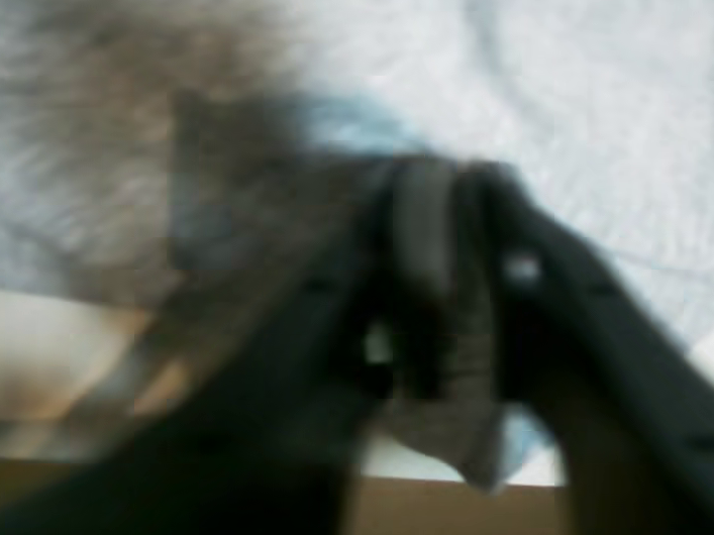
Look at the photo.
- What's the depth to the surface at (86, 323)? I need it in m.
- It's about 0.125 meters away.
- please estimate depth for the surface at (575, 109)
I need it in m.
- 0.101 meters from the camera.
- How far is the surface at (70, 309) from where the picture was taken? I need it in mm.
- The surface at (70, 309) sits about 124 millimeters away.
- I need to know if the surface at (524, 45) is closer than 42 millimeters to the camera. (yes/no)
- No.
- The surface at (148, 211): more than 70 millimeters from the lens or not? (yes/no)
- Yes.
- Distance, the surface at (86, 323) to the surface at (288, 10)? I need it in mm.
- 76 millimeters
